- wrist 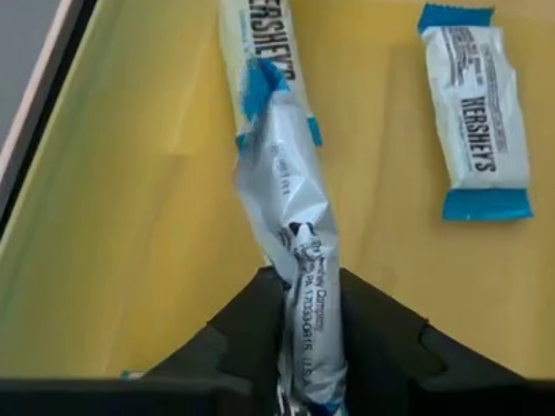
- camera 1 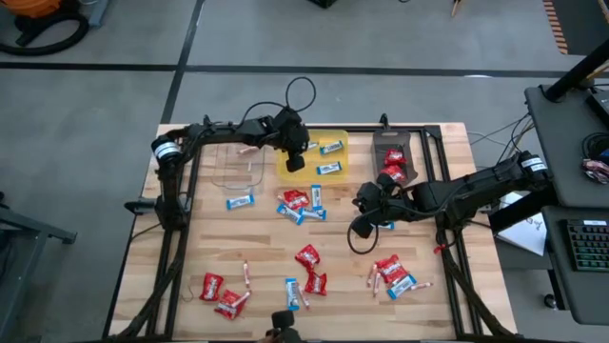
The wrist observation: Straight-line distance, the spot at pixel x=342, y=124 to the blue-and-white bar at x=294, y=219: 101 mm.
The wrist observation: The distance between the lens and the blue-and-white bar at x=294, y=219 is 99 mm.
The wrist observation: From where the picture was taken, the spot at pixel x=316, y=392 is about 85 mm away.
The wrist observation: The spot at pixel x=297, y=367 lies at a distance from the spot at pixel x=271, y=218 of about 34 mm.
